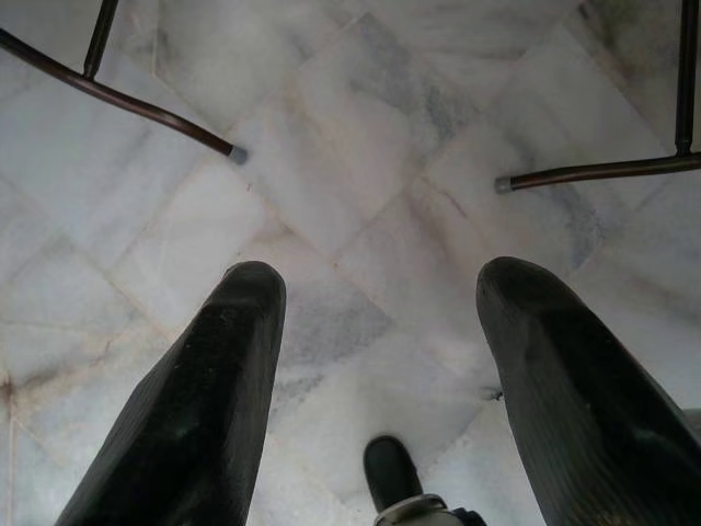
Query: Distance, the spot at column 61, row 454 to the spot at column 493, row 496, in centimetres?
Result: Around 63.5 centimetres, point to point.
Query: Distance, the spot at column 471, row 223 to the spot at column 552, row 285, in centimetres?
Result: Around 64.4 centimetres, point to point.
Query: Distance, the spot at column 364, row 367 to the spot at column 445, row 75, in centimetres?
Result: Around 51.0 centimetres, point to point.
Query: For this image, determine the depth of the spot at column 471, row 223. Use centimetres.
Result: It's roughly 70.7 centimetres from the lens.
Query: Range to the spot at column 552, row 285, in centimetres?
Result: Around 8.4 centimetres.
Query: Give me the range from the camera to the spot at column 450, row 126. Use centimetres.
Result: Maybe 74.4 centimetres.
